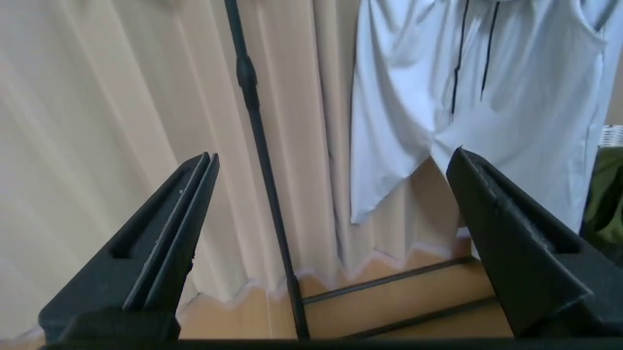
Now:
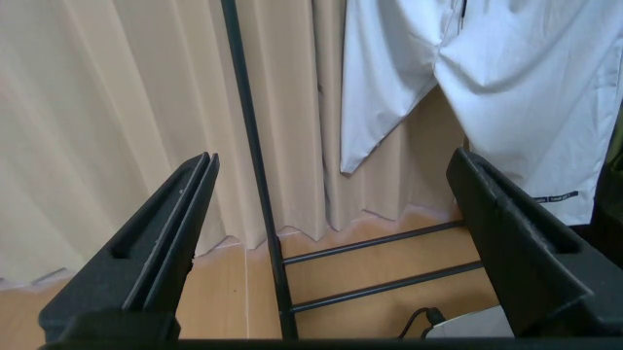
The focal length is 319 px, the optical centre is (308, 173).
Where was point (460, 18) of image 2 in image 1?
[451, 114]
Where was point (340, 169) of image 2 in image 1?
[350, 221]
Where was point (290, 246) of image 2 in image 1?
[307, 286]
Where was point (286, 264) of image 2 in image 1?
[305, 304]
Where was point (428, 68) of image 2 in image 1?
[425, 148]
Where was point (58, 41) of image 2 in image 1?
[108, 138]
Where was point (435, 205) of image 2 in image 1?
[439, 243]
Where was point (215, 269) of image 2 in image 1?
[241, 310]
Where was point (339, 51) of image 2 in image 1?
[346, 127]
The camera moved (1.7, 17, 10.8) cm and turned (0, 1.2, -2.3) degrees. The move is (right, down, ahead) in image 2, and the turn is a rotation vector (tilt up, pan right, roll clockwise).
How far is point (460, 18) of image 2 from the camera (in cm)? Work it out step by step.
Match in image 1: (451, 114)
Lens distortion: small
Corrected for the turn = (451, 114) rotated by (0, -1.2, 2.3) degrees = (445, 120)
Parallax in y = 120 - 18 = 102 px
Pixels from centre = 120 - 173 = -53 px
Depth = (focal length * move down - pixels from centre * move ahead) / parallax = (319 * 17 - (-53) * 10.8) / 102 = (5423 - (-572.4)) / 102 = 5995.4 / 102 = 58.8 cm
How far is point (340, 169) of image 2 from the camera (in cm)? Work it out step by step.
Match in image 1: (350, 221)
Lens distortion: small
Corrected for the turn = (350, 221) rotated by (0, -1.2, 2.3) degrees = (341, 222)
Parallax in y = 222 - 169 = 53 px
Pixels from centre = 222 - 173 = 49 px
Depth = (focal length * move down - pixels from centre * move ahead) / parallax = (319 * 17 - 49 * 10.8) / 53 = (5423 - 529.2) / 53 = 4893.8 / 53 = 92.3 cm
